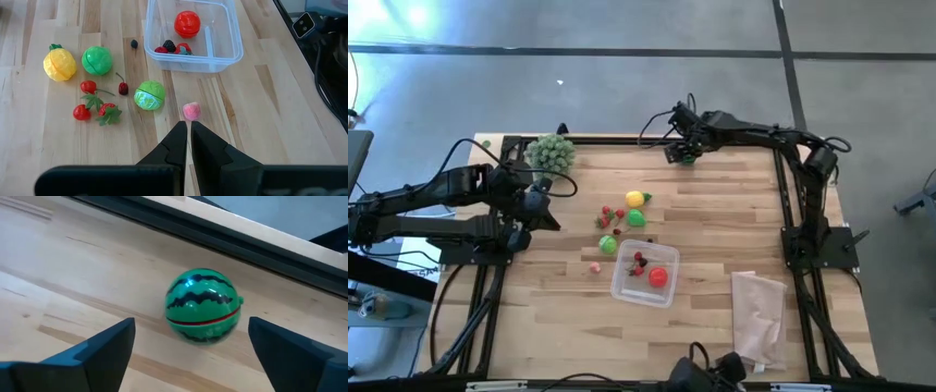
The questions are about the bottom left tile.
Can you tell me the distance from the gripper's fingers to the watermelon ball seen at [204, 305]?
0.6 in

